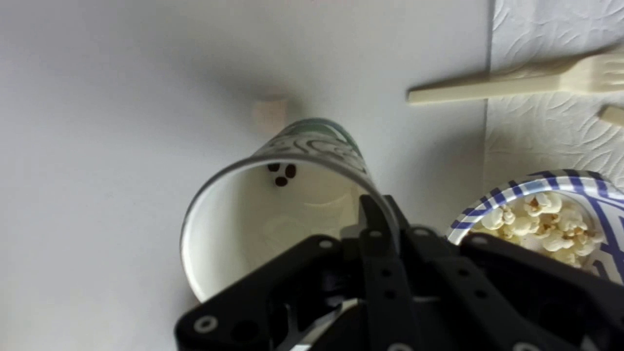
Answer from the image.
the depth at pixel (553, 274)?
It's 103 millimetres away.
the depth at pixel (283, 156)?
It's 136 millimetres away.
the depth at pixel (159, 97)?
It's 251 millimetres away.
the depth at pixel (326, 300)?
It's 123 millimetres away.
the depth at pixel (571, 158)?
It's 244 millimetres away.
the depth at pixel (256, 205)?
It's 201 millimetres away.
